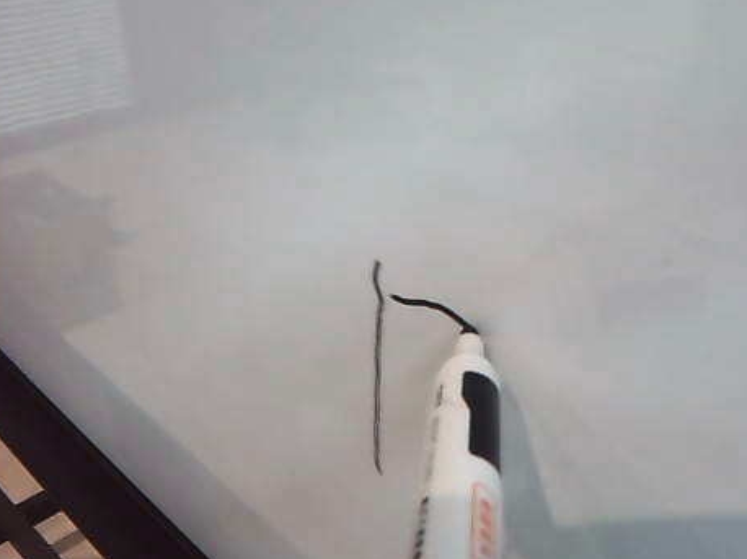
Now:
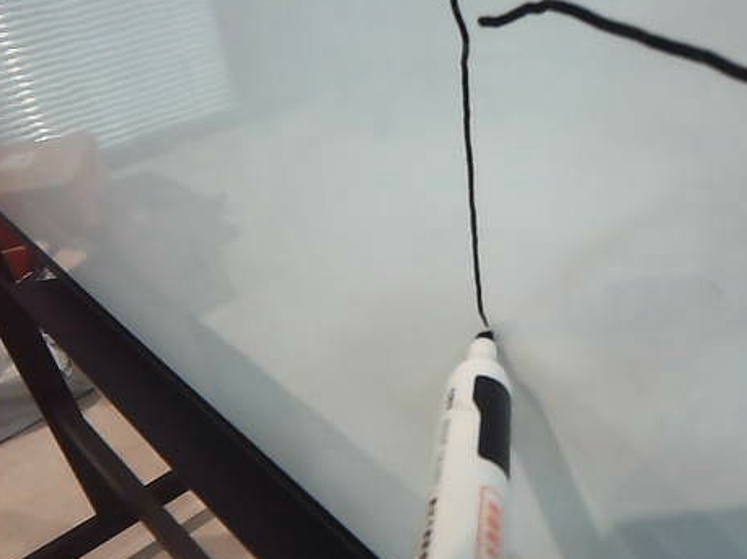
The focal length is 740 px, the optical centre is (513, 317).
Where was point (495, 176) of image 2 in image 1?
[396, 387]
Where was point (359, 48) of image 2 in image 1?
[300, 274]
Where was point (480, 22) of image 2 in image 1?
[392, 296]
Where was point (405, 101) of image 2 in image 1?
[332, 319]
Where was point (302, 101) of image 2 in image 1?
[246, 286]
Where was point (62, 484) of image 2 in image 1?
out of view
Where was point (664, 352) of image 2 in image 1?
[505, 527]
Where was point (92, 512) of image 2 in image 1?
out of view
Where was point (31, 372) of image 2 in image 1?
out of view
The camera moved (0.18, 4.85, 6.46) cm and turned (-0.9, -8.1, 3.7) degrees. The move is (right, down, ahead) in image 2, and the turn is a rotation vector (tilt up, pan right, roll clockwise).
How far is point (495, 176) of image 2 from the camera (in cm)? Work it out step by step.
Match in image 1: (396, 387)
Lens distortion: small
Without the rotation = (396, 387) rotated by (0.9, 8.1, -3.7) degrees = (506, 378)
Shift in y = 378 - 176 = 202 px
Pixels from centre = 378 - 317 = 61 px
Depth = (focal length · move down - pixels from centre · move ahead) / shift = (740 · 4.85 - 61 · 6.46) / 202 = (3589 - 394.06) / 202 = 3194.94 / 202 = 15.8 cm
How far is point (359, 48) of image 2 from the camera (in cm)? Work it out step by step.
Match in image 1: (300, 274)
Lens distortion: small
Without the rotation = (300, 274) rotated by (0.9, 8.1, -3.7) degrees = (407, 274)
Shift in y = 274 - 48 = 226 px
Pixels from centre = 274 - 317 = -43 px
Depth = (focal length · move down - pixels from centre · move ahead) / shift = (740 · 4.85 - (-43) · 6.46) / 226 = (3589 - (-277.78)) / 226 = 3866.78 / 226 = 17.1 cm
